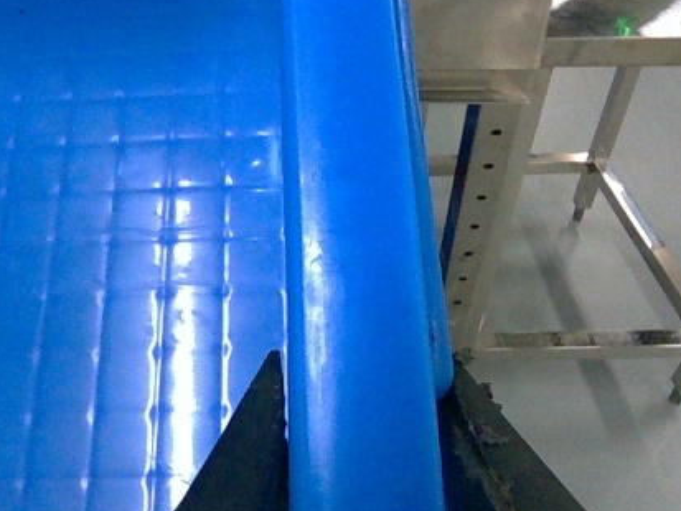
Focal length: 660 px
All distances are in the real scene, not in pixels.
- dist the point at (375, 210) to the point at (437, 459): 0.029 m
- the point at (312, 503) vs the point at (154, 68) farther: the point at (154, 68)
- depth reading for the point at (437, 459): 0.071 m
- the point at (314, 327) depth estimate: 0.075 m
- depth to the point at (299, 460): 0.071 m
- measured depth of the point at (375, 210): 0.080 m
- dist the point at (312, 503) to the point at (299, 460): 0.005 m
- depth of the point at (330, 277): 0.077 m
